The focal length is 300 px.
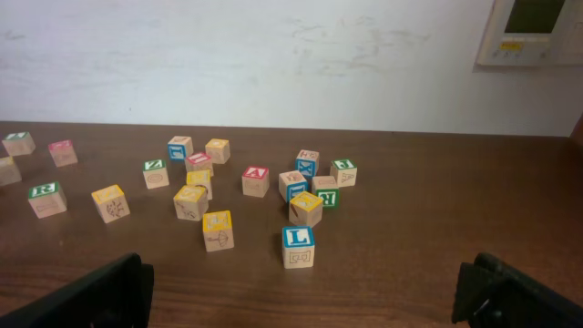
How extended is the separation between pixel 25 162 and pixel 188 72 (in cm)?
32.0

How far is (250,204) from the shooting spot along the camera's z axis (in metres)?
0.41

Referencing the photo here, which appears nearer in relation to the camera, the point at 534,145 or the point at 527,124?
the point at 534,145

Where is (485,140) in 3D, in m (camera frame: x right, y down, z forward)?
(0.412, -0.047, 0.615)

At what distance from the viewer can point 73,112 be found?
0.64 meters

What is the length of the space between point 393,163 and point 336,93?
19.2 cm

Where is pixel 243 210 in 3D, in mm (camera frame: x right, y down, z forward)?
(-60, 64, 392)

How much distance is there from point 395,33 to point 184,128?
468mm

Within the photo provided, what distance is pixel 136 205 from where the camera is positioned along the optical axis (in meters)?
0.40

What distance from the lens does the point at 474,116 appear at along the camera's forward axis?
631 mm

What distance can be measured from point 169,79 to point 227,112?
0.13 meters

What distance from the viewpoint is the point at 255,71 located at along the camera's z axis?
0.59m

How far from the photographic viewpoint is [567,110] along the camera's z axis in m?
0.62

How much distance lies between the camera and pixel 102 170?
47.9 cm

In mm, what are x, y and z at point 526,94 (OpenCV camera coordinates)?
(493, -142, 606)

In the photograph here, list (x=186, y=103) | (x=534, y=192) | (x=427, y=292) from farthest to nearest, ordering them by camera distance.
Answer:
(x=186, y=103), (x=534, y=192), (x=427, y=292)

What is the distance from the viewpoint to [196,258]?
1.046ft

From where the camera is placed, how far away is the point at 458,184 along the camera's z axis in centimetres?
46.0

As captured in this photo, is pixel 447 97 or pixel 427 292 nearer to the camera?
pixel 427 292

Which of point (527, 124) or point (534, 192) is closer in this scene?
point (534, 192)

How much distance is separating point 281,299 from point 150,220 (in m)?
0.20

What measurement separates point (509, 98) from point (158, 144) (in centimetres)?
71.8

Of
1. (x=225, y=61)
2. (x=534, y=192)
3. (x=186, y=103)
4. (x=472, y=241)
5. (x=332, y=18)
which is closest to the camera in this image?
(x=472, y=241)
